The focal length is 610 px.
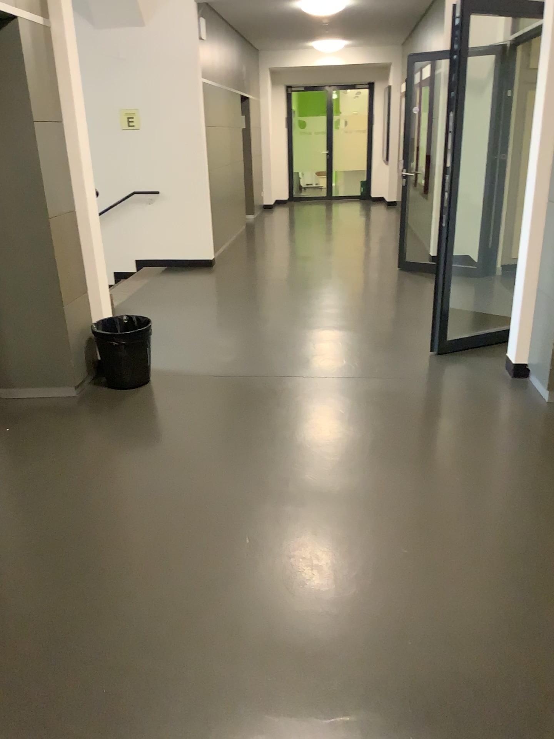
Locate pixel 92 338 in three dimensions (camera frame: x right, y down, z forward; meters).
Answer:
(-1.13, -0.15, 3.78)

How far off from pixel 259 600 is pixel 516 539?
40.6 inches

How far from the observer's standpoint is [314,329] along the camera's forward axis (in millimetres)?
4941

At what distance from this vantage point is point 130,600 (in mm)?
2117

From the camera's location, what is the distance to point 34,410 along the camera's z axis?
3660mm

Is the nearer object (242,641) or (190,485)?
(242,641)

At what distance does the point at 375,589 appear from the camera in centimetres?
214

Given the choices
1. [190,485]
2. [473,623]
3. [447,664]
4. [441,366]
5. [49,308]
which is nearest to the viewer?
[447,664]

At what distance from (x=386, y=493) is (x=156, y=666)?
125 centimetres

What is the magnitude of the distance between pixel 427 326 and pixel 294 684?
3.52 metres

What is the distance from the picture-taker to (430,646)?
1.89m

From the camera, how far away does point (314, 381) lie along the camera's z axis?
155 inches

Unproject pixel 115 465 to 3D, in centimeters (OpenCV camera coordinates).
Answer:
(-79, 51, 301)

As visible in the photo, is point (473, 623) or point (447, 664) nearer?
point (447, 664)

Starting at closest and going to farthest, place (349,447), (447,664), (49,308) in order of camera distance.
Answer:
(447,664) → (349,447) → (49,308)

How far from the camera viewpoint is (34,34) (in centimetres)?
328

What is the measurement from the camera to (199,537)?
8.04 ft

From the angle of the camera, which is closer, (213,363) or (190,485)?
(190,485)

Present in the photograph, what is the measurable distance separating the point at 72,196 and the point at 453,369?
2.62 meters

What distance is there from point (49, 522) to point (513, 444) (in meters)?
2.22

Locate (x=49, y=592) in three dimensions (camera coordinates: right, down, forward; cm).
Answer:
(-80, 81, 217)

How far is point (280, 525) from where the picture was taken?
2.51 metres

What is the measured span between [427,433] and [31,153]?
8.56 ft
